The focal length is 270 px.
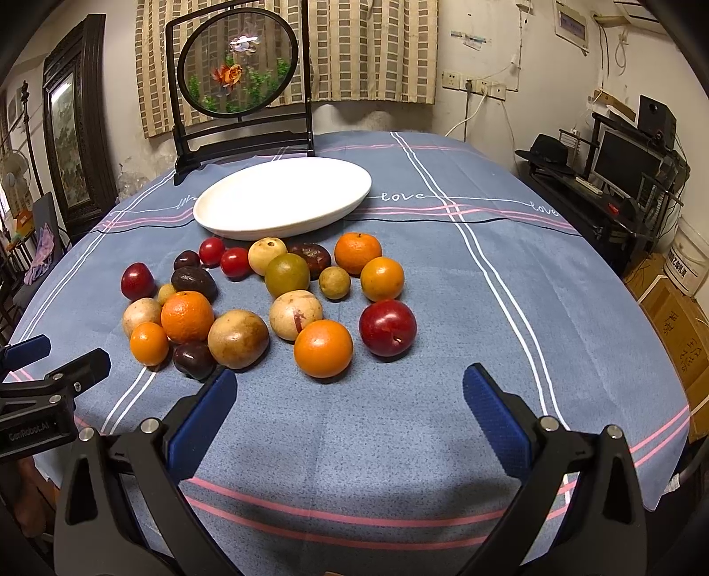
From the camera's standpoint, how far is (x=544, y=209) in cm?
36.5

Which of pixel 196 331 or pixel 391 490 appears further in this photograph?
pixel 196 331

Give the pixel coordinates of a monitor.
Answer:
[621,163]

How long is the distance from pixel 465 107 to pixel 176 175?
4.075ft

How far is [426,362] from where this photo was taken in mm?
183

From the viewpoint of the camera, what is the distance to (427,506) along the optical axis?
4.12 inches

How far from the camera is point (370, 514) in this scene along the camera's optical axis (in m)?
0.104

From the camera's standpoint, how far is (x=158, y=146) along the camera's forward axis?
1.073 m

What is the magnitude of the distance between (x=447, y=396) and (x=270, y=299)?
167 mm

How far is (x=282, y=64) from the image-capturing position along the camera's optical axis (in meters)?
0.452

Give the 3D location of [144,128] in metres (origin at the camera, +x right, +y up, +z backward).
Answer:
(-1.075, 0.836, -0.918)

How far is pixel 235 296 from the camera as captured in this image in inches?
9.48

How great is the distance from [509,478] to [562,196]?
45.77 inches

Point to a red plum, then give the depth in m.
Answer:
[387,328], 0.173 m

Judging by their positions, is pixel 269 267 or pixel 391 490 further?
pixel 269 267

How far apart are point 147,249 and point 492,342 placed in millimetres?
433

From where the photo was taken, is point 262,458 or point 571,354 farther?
point 571,354

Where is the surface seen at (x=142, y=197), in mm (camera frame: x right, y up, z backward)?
(-478, 210, -462)

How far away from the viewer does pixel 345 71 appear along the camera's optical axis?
866mm
